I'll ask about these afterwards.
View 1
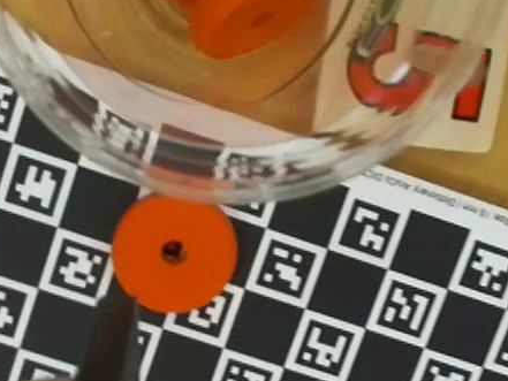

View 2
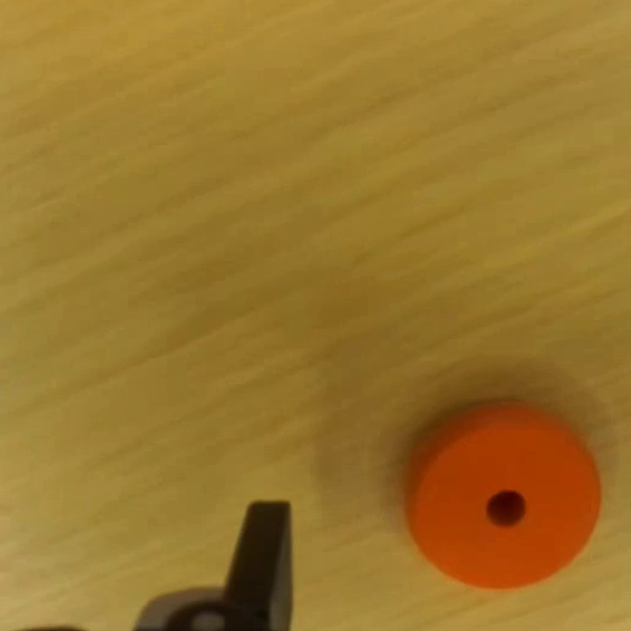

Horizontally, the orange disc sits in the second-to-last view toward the left.
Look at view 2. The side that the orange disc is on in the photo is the right.
